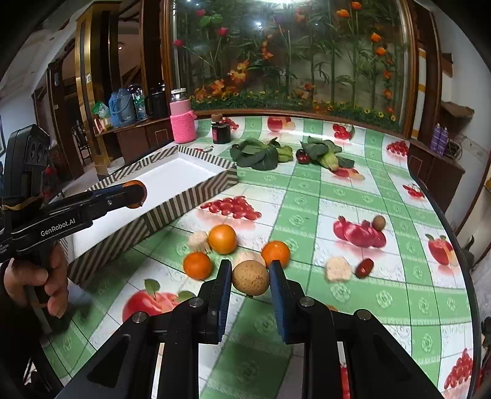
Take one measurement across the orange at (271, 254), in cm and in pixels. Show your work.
Actual size ≈ 3.1 cm
Opposite edges: (261, 254), (290, 254)
Size in the image = 290 - 261 = 29 px
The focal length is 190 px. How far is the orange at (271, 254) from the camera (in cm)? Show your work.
Distance from the camera = focal length × actual size / size in the image = 190 × 3.1 / 29 = 20.3 cm
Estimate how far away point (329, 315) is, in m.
0.07
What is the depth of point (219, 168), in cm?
35.8
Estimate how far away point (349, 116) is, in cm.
101.5
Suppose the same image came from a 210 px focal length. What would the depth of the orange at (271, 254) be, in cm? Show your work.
Distance from the camera = focal length × actual size / size in the image = 210 × 3.1 / 29 = 22.4 cm
